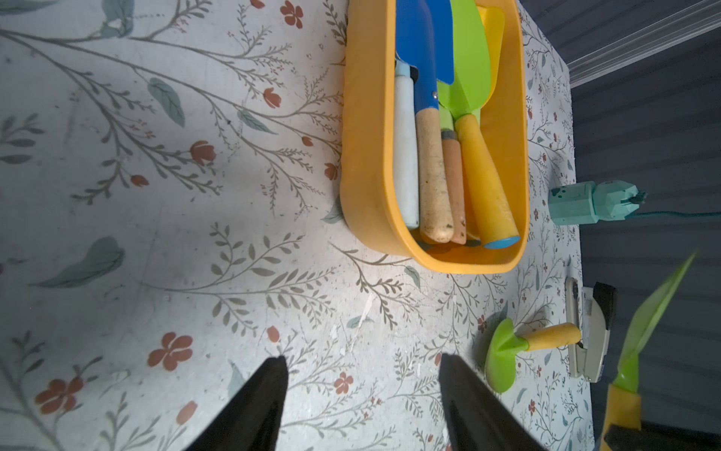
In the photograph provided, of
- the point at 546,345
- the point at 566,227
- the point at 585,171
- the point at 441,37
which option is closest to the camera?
the point at 441,37

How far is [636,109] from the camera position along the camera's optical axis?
503 millimetres

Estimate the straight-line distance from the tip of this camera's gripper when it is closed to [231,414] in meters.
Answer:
0.045

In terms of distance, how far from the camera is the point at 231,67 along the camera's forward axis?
0.472 ft

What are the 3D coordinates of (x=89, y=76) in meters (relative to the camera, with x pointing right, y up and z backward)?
(-0.117, 0.061, -0.109)

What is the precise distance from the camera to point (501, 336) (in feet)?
0.910

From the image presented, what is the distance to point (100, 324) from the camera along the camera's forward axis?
0.348 ft

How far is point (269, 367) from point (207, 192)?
0.092 metres

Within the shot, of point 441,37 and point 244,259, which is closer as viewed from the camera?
point 244,259

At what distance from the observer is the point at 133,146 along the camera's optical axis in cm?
11.6

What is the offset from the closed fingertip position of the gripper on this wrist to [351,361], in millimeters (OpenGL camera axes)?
(-5, -38, -80)

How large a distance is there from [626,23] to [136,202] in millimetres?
782

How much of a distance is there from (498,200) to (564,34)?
0.545 meters

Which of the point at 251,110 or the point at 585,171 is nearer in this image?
the point at 251,110

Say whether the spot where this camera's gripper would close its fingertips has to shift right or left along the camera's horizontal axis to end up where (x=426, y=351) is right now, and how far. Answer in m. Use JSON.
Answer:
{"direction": "right", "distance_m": 0.058}

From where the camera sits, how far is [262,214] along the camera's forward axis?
14.8cm

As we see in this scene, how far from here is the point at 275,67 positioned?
0.159 m

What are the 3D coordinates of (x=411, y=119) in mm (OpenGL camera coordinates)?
(38, 70, -179)

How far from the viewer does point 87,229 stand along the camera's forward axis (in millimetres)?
106

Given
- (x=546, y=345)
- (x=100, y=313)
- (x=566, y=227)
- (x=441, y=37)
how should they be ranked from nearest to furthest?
(x=100, y=313) < (x=441, y=37) < (x=546, y=345) < (x=566, y=227)

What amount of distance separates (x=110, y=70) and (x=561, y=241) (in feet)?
1.876

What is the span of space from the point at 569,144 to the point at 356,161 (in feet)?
1.825

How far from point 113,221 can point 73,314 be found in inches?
1.47

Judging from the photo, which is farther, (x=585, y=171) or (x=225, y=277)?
(x=585, y=171)

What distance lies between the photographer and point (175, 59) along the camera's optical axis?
0.128 metres

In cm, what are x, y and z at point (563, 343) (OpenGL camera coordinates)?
(26.8, -14.5, -32.9)

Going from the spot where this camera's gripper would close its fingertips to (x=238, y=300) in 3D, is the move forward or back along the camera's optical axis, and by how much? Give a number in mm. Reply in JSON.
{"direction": "forward", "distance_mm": 42}
